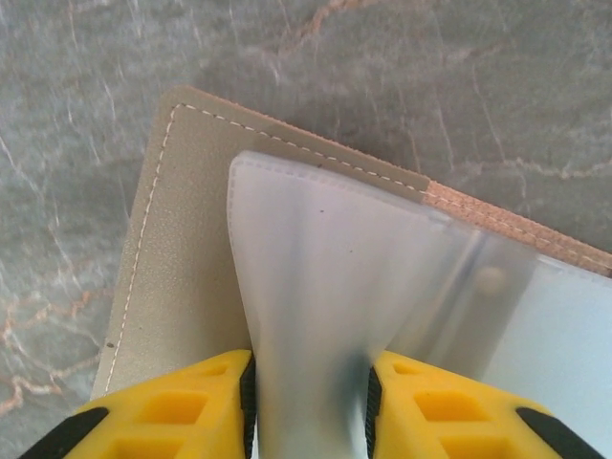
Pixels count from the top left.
depth of pixel (395, 363)
About 8.1 centimetres.

In this picture, how far from the camera is pixel (501, 266)?
About 8.4 centimetres.

What's the distance to pixel (343, 328) from the camera position?
About 8.6 centimetres.

